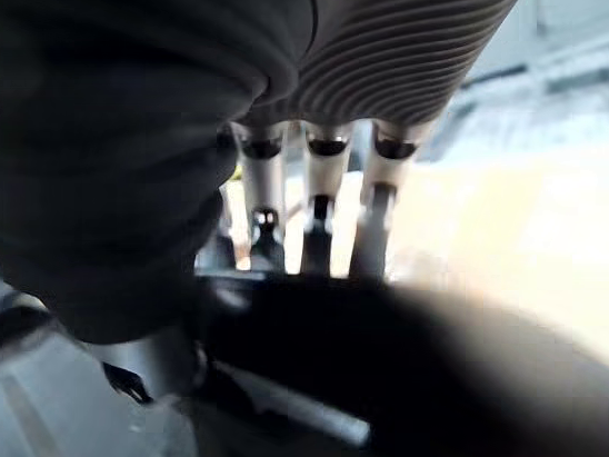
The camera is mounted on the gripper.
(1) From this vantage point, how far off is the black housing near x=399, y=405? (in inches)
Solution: About 3 inches.
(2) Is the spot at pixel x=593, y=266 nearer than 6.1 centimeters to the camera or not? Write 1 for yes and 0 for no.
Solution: 0
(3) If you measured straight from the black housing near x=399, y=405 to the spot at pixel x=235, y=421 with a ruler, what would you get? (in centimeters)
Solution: About 4 centimeters.
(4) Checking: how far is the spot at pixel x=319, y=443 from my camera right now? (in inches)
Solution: About 3 inches.
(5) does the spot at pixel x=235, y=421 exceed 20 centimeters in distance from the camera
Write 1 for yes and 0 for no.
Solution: 0
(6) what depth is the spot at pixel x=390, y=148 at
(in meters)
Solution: About 0.11 meters.
